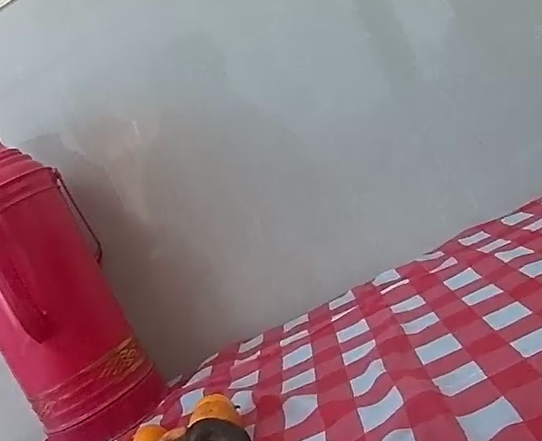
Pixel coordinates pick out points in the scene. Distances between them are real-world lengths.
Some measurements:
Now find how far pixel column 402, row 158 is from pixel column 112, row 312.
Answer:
36.2 cm
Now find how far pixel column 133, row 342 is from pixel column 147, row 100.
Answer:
27.7 cm
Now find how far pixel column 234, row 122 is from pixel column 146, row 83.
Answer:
11.6 cm
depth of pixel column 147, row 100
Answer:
68.3 cm
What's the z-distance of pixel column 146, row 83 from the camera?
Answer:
68.2 cm
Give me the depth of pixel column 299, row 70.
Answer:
67.4 cm
